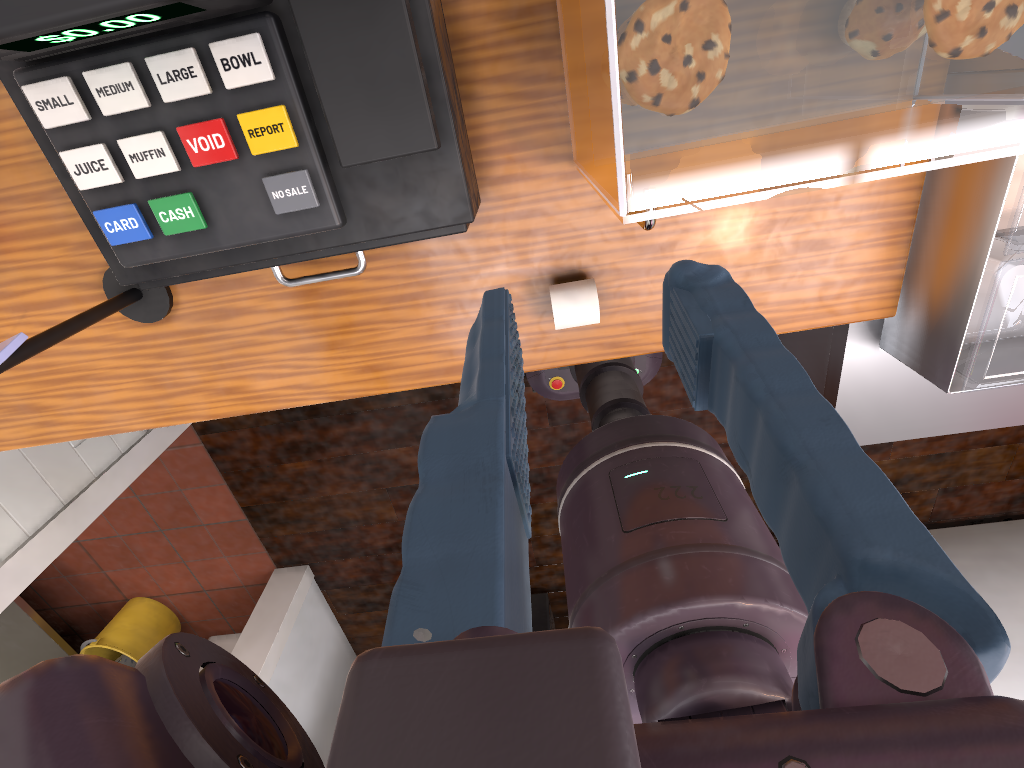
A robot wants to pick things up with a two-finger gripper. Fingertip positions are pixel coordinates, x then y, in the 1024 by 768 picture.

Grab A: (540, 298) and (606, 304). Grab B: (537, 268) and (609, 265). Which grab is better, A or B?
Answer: A

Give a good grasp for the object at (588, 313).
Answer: [[542, 304], [603, 296]]

